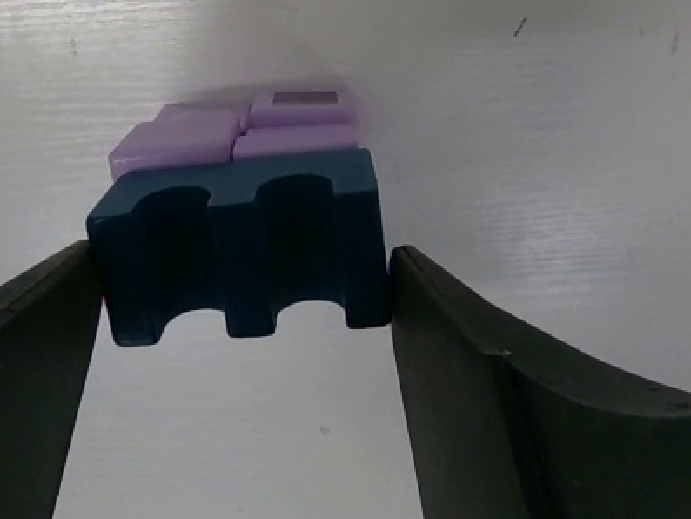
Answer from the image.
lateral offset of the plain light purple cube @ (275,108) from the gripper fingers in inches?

Approximately 0.3 in to the right.

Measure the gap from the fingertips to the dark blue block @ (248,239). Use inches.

Roughly 0.6 in.

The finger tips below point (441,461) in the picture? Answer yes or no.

No.

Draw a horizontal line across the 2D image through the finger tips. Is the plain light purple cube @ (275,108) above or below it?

The plain light purple cube @ (275,108) appears above the finger tips in the 2D image.

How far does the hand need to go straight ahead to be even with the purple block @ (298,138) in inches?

Around 1.3 in to go.

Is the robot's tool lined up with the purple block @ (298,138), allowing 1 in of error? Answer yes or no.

Yes.

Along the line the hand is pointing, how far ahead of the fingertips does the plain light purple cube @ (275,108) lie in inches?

2.0 in more.

